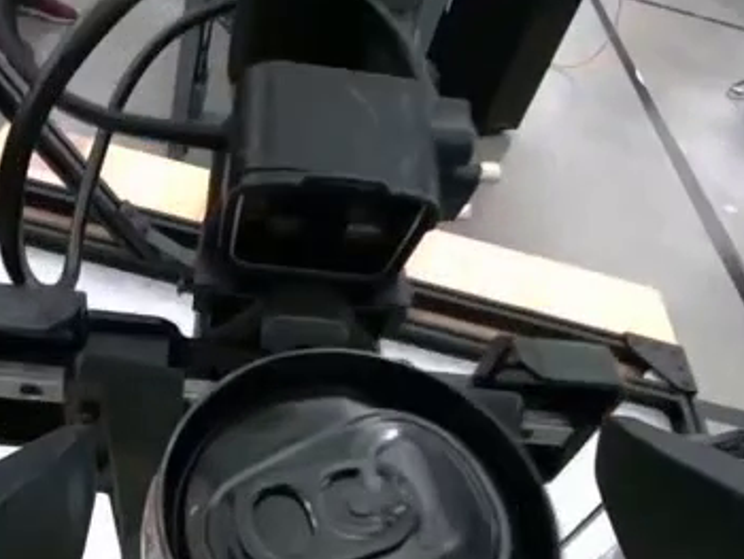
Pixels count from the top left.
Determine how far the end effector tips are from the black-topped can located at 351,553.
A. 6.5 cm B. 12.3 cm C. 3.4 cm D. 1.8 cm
D.
